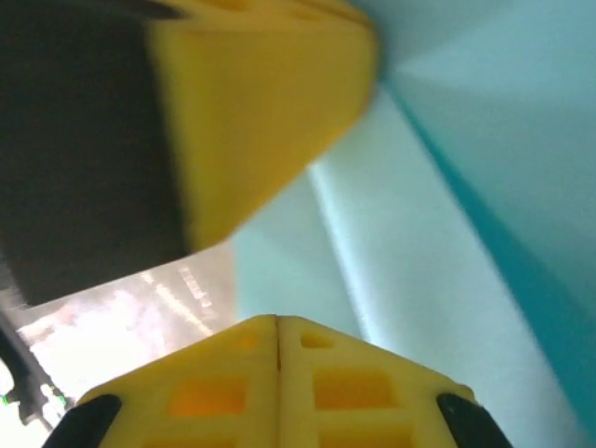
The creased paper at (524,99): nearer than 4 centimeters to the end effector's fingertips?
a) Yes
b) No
b
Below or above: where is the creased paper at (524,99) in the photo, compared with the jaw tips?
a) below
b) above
b
